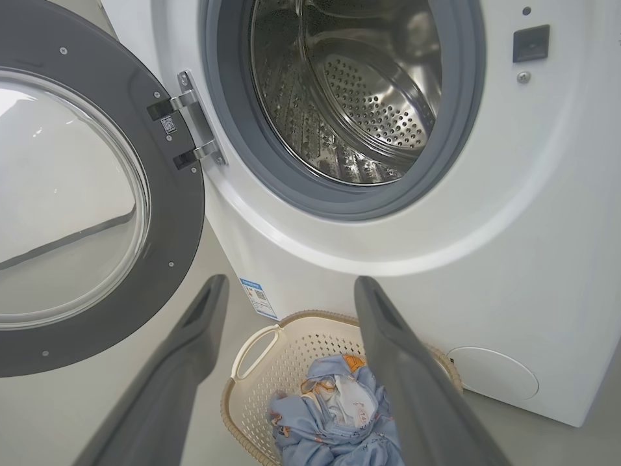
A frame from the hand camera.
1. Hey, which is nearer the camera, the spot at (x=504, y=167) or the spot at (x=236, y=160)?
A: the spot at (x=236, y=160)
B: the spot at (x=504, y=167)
B
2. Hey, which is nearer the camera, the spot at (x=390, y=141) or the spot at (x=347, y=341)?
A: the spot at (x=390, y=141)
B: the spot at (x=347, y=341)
B
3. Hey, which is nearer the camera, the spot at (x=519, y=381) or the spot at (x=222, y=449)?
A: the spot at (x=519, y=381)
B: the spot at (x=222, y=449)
A
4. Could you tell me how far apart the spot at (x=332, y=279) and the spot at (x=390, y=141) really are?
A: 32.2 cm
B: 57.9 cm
A
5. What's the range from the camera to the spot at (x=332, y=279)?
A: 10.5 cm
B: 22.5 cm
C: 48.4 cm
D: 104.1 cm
C
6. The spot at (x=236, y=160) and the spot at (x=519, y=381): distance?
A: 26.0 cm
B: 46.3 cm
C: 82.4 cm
B
